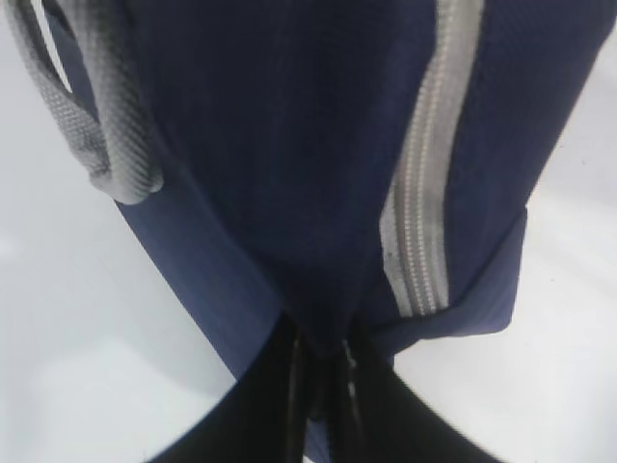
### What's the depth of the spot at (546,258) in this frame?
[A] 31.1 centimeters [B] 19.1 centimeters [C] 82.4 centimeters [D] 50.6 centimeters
A

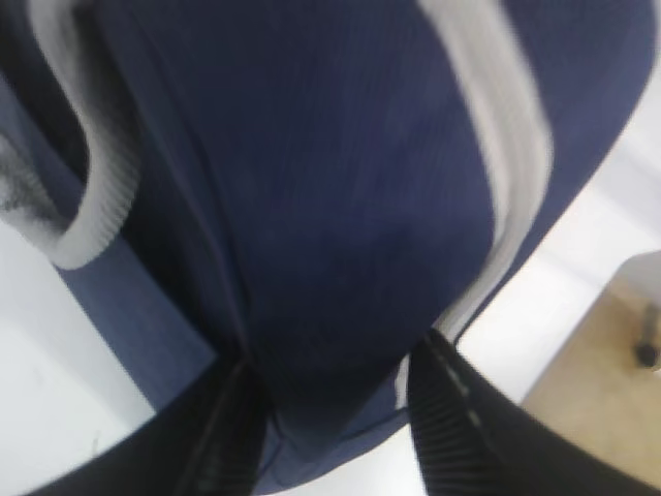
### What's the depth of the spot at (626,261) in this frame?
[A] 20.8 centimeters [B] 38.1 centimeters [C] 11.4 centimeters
B

